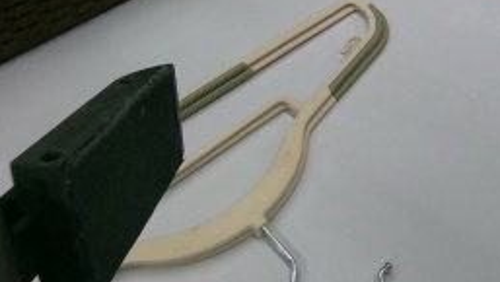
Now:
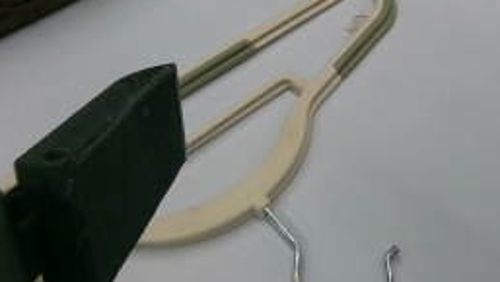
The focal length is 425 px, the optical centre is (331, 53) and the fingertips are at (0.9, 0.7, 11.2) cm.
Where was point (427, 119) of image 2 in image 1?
[420, 137]
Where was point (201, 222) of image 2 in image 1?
[200, 242]
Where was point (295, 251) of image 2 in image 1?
[292, 269]
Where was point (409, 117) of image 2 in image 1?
[402, 136]
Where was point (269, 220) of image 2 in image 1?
[267, 239]
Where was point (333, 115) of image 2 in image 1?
[329, 135]
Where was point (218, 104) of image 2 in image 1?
[216, 126]
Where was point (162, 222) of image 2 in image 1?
[163, 242]
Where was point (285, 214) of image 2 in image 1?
[282, 233]
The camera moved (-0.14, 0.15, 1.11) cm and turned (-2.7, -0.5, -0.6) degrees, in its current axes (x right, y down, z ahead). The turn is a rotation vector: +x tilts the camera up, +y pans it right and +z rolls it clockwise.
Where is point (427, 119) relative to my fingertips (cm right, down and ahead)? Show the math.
Same point in image 1: (420, 137)
Lens distortion: small
Without the rotation = (420, 137) rotated by (2.7, 0.5, 0.6) degrees = (422, 117)
Disparity in x = 422 - 427 = -5 px, too small to triangulate
Estimated depth ~ 27.0 cm
Right of the camera = (x - centre x) * depth / focal length = (427 - 331) * 27.0 / 425 = 6.1 cm
Down from the camera = (y - centre y) * depth / focal length = (119 - 53) * 27.0 / 425 = 4.2 cm
From the fingertips = (right, down, depth) - fingertips = (6.1, 4.2, 27.0) - (0.9, 0.7, 11.2) = (5.2, 3.5, 15.8) cm
Would closing now pinch that exact spot? no
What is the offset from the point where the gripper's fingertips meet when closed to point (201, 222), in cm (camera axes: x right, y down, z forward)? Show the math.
Same point in image 1: (200, 242)
Lens distortion: small
Without the rotation = (200, 242) rotated by (2.7, 0.5, 0.6) degrees = (205, 217)
Disparity in y = 217 - 222 = -5 px, too small to triangulate
Estimated depth ~ 22.5 cm
Right of the camera = (x - centre x) * depth / focal length = (201 - 331) * 22.5 / 425 = -6.9 cm
Down from the camera = (y - centre y) * depth / focal length = (222 - 53) * 22.5 / 425 = 8.9 cm
From the fingertips = (right, down, depth) - fingertips = (-6.9, 8.9, 22.5) - (0.9, 0.7, 11.2) = (-7.8, 8.2, 11.3) cm
Would closing now pinch that exact spot? no
